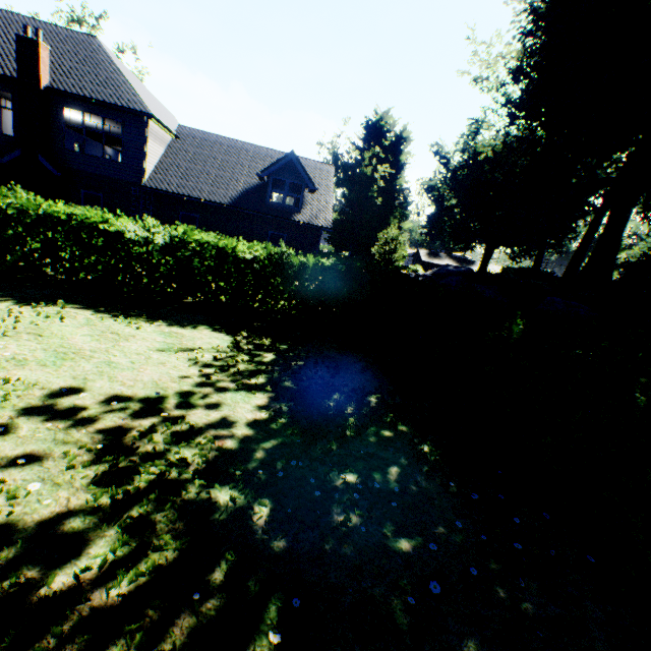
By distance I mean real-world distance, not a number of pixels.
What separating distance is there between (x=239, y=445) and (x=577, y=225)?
212 feet

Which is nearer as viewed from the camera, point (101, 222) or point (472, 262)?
point (101, 222)

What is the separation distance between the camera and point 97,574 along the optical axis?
8.81 feet

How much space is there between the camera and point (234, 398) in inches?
226

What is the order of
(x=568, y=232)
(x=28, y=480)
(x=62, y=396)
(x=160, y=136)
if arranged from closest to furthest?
(x=28, y=480)
(x=62, y=396)
(x=160, y=136)
(x=568, y=232)

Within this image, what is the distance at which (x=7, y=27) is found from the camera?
1778 centimetres

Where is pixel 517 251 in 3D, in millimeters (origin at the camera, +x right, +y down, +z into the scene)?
(38068, -14642, 64625)

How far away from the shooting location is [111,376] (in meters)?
5.56

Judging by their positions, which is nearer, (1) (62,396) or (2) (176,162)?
(1) (62,396)

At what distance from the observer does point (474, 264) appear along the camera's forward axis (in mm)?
69562

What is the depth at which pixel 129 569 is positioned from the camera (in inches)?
109

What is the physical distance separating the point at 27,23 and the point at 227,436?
2804 cm

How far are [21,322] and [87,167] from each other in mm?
14509

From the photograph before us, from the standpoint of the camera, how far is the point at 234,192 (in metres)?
19.0

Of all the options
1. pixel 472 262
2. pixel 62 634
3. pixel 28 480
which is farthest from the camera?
pixel 472 262

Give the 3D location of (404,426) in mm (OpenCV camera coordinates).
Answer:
(1464, 1879, 6043)

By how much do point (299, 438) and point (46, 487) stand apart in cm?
298

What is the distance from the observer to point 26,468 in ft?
11.6

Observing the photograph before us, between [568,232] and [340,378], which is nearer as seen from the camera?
[340,378]

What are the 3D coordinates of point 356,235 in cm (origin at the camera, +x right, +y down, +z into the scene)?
(495, -1437, 5197)

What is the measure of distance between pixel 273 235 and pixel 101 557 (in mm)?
18415

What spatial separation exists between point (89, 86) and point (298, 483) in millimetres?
22211

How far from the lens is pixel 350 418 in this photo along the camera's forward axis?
5816 millimetres
